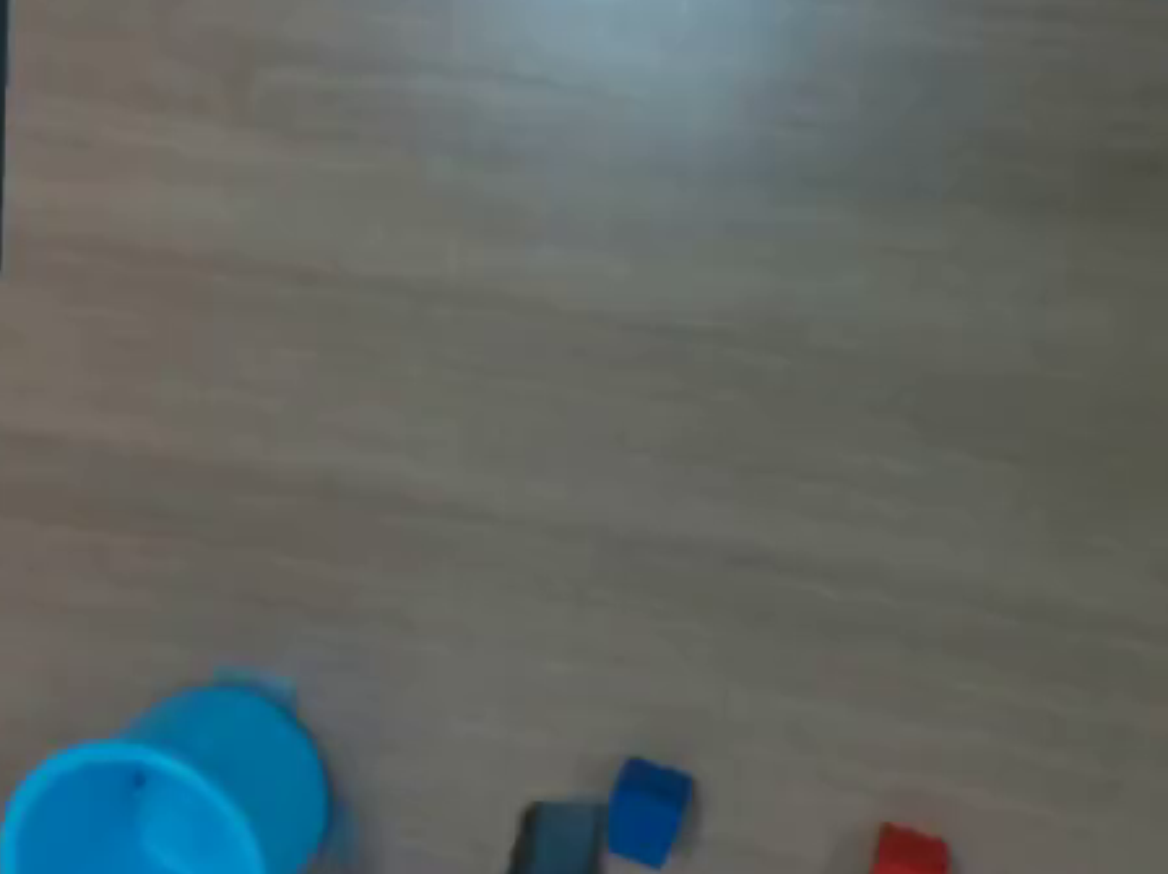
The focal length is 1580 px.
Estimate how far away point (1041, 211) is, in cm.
53.6
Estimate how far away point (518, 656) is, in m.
0.590
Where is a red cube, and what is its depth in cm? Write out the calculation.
Position in the image: (909, 864)
Endpoints: (875, 864), (948, 864)
Apparent size = 948 - 875 = 73 px
Real size ~ 2.6 cm
Distance from the camera = focal length * real size / apparent size = 1580 * 2.6 / 73 = 56.3 cm
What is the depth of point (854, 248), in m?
0.548
